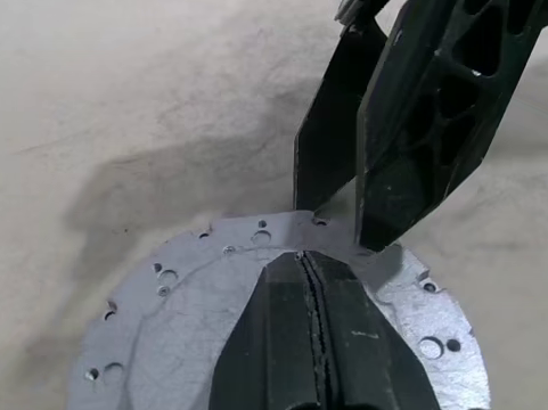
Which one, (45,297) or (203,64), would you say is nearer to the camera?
(45,297)

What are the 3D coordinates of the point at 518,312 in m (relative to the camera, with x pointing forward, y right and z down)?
(0.130, 0.071, 0.031)

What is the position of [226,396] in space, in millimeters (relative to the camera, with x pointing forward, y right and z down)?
(64, -7, 28)

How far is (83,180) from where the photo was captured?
19.3cm

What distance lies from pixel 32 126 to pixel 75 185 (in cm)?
5.9

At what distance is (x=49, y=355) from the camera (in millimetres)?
136

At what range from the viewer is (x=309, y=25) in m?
0.27

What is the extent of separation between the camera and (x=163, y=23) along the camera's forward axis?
0.29m

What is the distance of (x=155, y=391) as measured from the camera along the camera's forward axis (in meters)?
0.09

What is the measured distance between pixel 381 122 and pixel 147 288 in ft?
0.23

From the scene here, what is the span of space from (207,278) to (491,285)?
8.7 centimetres

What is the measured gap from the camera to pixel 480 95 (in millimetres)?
91

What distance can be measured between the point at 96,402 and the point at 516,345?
0.358ft

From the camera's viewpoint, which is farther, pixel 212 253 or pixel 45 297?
pixel 45 297

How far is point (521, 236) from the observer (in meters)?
0.15

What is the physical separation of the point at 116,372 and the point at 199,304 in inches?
0.94

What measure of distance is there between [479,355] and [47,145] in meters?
0.20

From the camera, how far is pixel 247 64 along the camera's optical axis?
24.8 centimetres

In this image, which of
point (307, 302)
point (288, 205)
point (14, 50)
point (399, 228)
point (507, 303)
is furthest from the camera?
point (14, 50)

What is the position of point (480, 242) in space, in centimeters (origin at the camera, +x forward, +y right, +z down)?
(15.0, 6.8, 1.2)

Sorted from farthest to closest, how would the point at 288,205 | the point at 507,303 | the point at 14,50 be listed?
the point at 14,50, the point at 288,205, the point at 507,303

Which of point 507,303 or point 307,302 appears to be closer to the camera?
point 307,302

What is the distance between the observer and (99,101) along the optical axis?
0.23m
